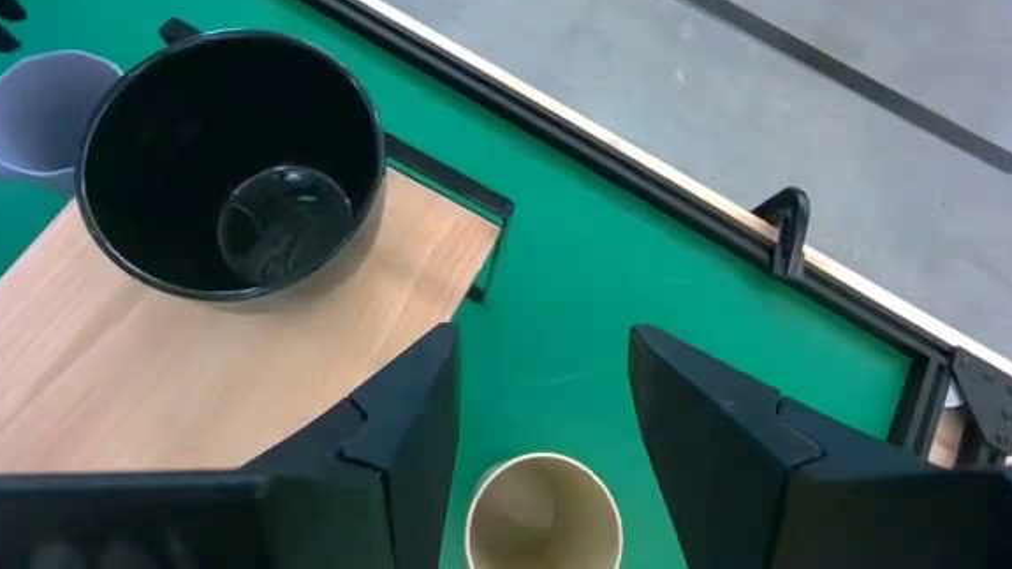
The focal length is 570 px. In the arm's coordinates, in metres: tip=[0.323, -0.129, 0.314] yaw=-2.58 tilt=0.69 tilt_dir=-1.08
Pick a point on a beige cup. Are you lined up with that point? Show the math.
Beige cup: at (541, 522)
Spot straight below the gripper: (495, 424)
Error right in the image ≈ 0.029 m
Error up in the image ≈ -0.062 m
Image right, in the arm's axes = (cos(yaw), sin(yaw)) = (cos(-2.58), sin(-2.58)) = (-0.846, -0.533)
Image up, in the arm's axes = (-sin(yaw), cos(yaw)) = (0.533, -0.846)
Move = error right * image right + error up * image up = 0.029 * (-0.846, -0.533) + (-0.062) * (0.533, -0.846) = (-0.058, 0.037) m
Target = tip + move = (0.323, -0.129) + (-0.058, 0.037) = (0.265, -0.092) m
Length of the move = sqrt((-0.058)^2 + 0.037^2) = 0.069 m
Lined up (within 0.02 m)? 0.069 >= 0.02, so no
